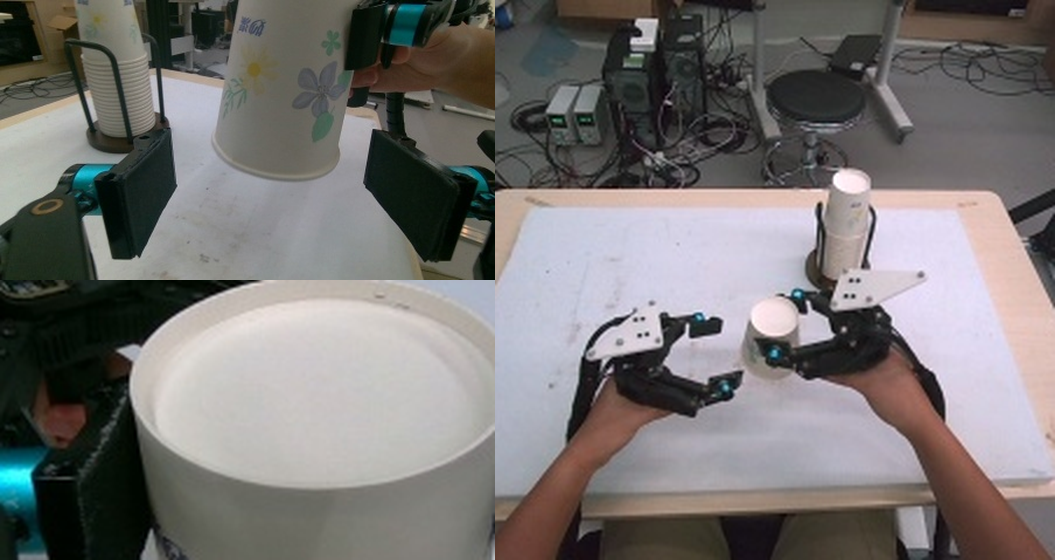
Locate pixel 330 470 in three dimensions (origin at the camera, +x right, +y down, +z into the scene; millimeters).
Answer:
(11, 6, 71)

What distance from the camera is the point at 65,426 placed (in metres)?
0.218

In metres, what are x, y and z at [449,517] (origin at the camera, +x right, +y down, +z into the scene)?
(0.027, 0.013, 0.072)

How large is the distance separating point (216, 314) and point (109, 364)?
0.431 ft

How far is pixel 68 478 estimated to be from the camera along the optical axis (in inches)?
2.81

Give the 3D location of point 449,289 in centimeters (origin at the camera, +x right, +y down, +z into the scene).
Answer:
(19.4, -12.5, 53.5)

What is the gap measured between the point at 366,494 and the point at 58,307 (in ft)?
0.479

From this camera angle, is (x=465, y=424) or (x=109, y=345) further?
(x=109, y=345)

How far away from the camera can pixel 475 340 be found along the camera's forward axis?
0.289ft

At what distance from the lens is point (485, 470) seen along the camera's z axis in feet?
0.241

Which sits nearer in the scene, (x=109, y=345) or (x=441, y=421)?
(x=441, y=421)

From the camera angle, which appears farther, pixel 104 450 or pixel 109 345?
pixel 109 345

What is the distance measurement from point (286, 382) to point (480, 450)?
0.030 m

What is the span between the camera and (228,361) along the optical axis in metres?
0.091

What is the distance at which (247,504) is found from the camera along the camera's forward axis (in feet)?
0.228

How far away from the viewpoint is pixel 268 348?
0.093 metres

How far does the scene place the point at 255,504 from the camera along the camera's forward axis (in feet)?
0.226

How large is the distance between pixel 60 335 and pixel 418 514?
0.478 feet

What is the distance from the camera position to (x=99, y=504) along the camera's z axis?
0.077 m

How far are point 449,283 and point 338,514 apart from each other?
533mm

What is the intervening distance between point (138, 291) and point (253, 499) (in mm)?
142
